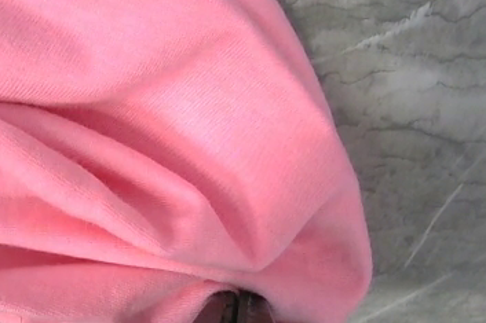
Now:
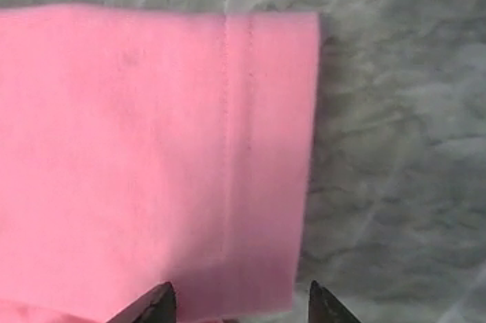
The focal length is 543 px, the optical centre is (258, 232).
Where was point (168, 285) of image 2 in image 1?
moved
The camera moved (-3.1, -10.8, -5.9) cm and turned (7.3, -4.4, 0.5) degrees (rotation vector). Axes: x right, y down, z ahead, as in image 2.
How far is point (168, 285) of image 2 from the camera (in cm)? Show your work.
Match in image 1: it moved, so can't triangulate
Depth ≈ 14.7 cm
